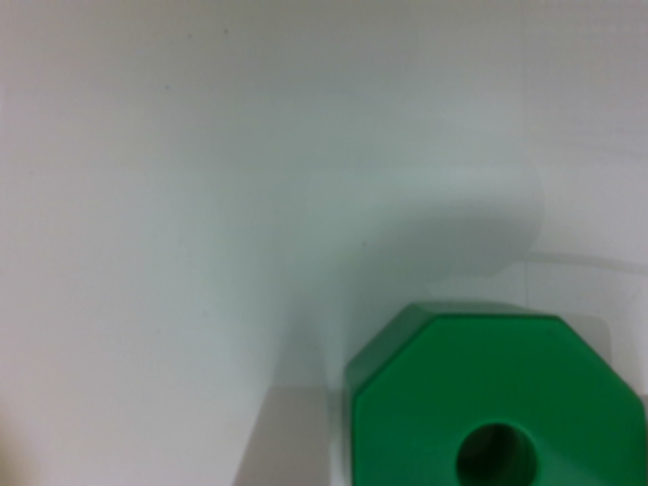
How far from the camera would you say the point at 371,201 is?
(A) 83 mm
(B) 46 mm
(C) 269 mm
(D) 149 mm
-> D
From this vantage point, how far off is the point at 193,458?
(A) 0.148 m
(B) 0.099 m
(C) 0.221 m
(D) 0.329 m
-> A
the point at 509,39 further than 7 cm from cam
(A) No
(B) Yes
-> B
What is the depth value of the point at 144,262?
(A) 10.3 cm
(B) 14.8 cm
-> B
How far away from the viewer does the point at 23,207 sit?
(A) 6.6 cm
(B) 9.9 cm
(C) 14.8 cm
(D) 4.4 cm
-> C
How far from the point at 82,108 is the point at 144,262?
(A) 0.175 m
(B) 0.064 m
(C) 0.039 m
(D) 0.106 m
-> C
